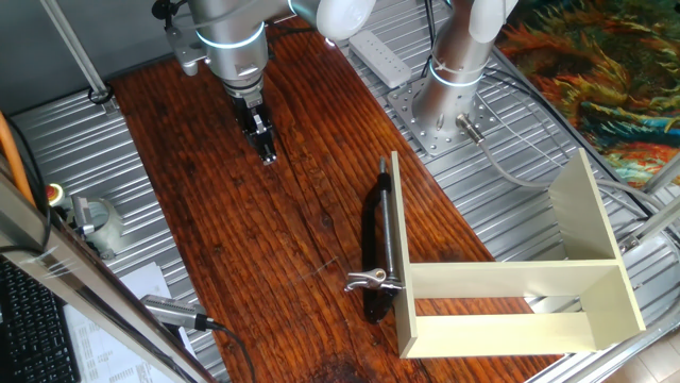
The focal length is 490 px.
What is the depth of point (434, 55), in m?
1.099
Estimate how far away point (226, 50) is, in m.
0.718
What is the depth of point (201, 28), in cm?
69.2
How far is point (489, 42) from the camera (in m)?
1.015
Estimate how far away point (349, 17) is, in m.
0.660
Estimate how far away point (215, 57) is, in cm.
73.5
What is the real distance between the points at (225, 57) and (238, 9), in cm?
9.0
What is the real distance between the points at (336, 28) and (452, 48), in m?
0.449
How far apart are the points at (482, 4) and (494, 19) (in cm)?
6.2
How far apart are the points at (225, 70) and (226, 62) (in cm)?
2.0
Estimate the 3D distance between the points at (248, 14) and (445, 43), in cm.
50.7
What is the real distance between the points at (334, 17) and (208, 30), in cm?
18.0
